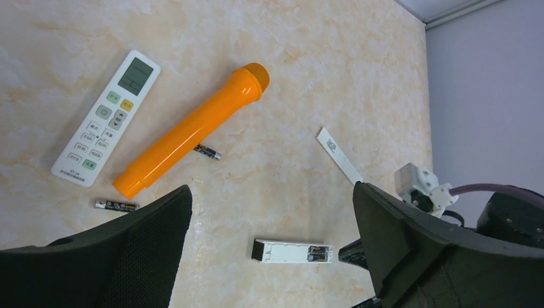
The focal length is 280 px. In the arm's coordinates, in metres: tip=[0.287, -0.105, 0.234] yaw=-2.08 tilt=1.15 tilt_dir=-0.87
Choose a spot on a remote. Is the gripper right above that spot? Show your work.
Remote: at (84, 156)
Where the gripper would land: (158, 193)
Gap right in the image ≈ -0.077 m
Gap up in the image ≈ 0.033 m
Image right, in the arm's axes = (cos(yaw), sin(yaw)) = (cos(-2.08), sin(-2.08)) = (-0.487, -0.873)
Image up, in the arm's axes = (-sin(yaw), cos(yaw)) = (0.873, -0.487)
Move = gap right * image right + gap up * image up = -0.077 * (-0.487, -0.873) + 0.033 * (0.873, -0.487) = (0.066, 0.051) m
Goal = tip + move = (0.287, -0.105) + (0.066, 0.051) = (0.353, -0.054) m
Length of the move = sqrt(0.066^2 + 0.051^2) = 0.083 m
Lined up (within 0.02 m)? 0.083 >= 0.02, so no
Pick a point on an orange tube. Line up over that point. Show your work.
Orange tube: at (246, 85)
Where the gripper would land: (158, 193)
Gap right in the image ≈ 0.085 m
Gap up in the image ≈ 0.138 m
Image right, in the arm's axes = (cos(yaw), sin(yaw)) = (cos(-2.08), sin(-2.08)) = (-0.487, -0.873)
Image up, in the arm's axes = (-sin(yaw), cos(yaw)) = (0.873, -0.487)
Move = gap right * image right + gap up * image up = 0.085 * (-0.487, -0.873) + 0.138 * (0.873, -0.487) = (0.079, -0.141) m
Goal = tip + move = (0.287, -0.105) + (0.079, -0.141) = (0.366, -0.246) m
Length of the move = sqrt(0.079^2 + (-0.141)^2) = 0.162 m
Lined up before moving (within 0.02 m)? 0.162 >= 0.02, so no
